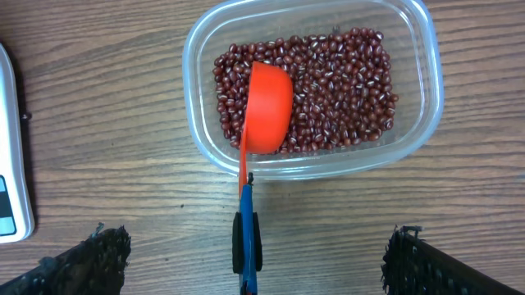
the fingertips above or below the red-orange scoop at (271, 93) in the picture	below
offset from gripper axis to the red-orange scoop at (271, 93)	right by 0.6 cm / up by 3.3 cm
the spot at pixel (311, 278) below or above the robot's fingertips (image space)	below
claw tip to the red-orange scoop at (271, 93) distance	9.5 cm
